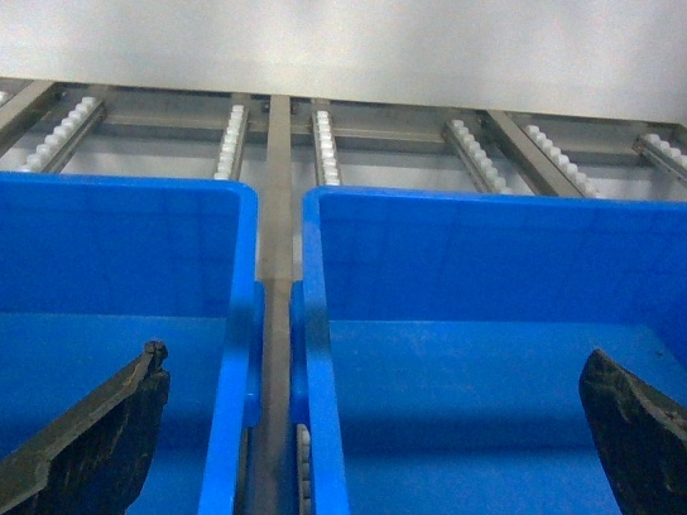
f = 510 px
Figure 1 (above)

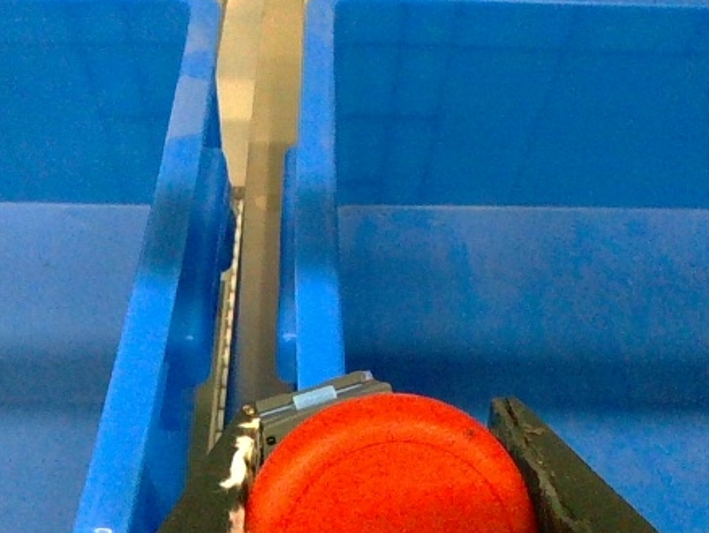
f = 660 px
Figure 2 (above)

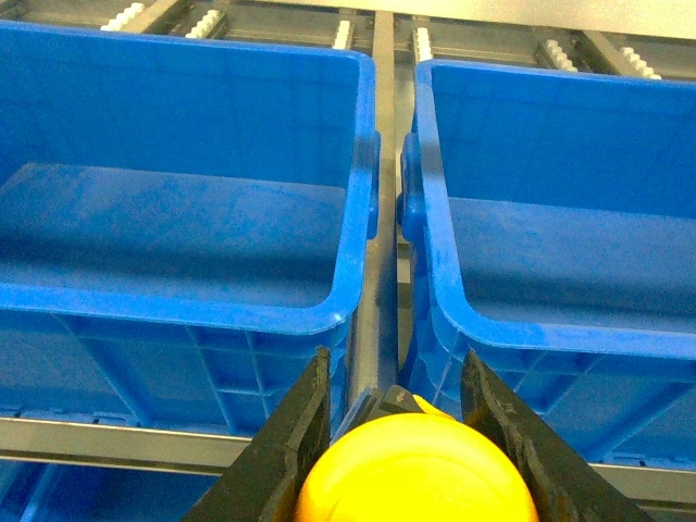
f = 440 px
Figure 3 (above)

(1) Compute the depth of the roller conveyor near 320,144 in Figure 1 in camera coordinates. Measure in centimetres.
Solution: 89.9 centimetres.
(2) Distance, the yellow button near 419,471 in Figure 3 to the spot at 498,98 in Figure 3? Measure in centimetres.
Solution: 43.9 centimetres.
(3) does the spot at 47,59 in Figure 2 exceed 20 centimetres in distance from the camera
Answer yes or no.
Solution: Yes.
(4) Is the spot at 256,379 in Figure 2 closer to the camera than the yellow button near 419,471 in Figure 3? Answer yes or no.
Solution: No.
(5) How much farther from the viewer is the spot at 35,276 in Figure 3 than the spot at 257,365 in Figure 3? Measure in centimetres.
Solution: 18.7 centimetres.
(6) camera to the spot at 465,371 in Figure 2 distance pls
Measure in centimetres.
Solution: 39.1 centimetres.
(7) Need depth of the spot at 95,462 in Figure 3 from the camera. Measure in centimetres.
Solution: 34.2 centimetres.
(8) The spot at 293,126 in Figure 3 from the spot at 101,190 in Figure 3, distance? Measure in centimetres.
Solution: 23.5 centimetres.
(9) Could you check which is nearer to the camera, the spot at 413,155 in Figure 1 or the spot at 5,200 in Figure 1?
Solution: The spot at 5,200 in Figure 1.
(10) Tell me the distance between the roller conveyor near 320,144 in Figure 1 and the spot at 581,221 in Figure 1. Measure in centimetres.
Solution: 51.5 centimetres.
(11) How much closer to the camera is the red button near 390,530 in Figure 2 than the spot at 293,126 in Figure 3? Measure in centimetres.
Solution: 38.7 centimetres.
